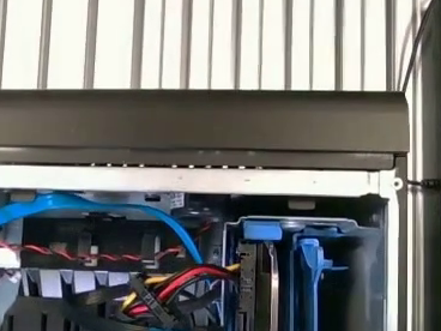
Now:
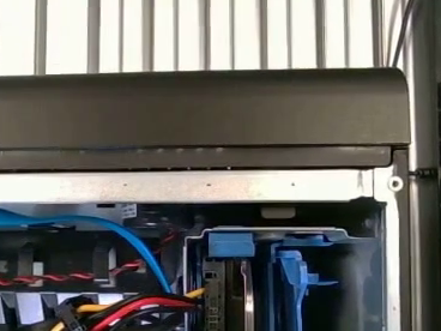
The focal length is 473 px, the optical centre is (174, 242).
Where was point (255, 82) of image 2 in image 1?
[286, 100]
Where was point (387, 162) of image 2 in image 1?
[391, 166]
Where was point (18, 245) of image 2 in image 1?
[78, 230]
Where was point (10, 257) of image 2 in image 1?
[70, 240]
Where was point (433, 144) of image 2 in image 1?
[437, 158]
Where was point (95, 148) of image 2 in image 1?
[157, 148]
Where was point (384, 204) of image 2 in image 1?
[387, 200]
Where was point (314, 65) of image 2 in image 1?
[333, 85]
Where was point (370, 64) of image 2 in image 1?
[383, 85]
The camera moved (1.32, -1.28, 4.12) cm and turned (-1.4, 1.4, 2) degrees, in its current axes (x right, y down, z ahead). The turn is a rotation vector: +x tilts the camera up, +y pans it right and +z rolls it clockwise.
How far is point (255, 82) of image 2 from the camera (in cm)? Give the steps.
Same point in image 1: (286, 100)
Lens distortion: small
Corrected for the turn = (286, 100) rotated by (1.4, -1.4, -2) degrees = (269, 84)
Parallax in x = 269 - 255 = 14 px
Pixels from centre = 269 - 174 = 95 px
Depth = (focal length * move right - pixels from centre * move ahead) / parallax = (473 * 1.32 - 95 * 4.12) / 14 = (624.36 - 391.4) / 14 = 232.96 / 14 = 16.6 cm
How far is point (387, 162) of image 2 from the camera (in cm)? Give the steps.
Same point in image 1: (391, 166)
Lens distortion: small
Corrected for the turn = (391, 166) rotated by (1.4, -1.4, -2) degrees = (375, 148)
Parallax in y = 148 - 162 = -14 px
Pixels from centre = 148 - 242 = -94 px
Depth = (focal length * move down - pixels from centre * move ahead) / parallax = (473 * (-1.28) - (-94) * 4.12) / (-14) = (-605.44 - (-387.28)) / (-14) = -218.16 / (-14) = 15.6 cm
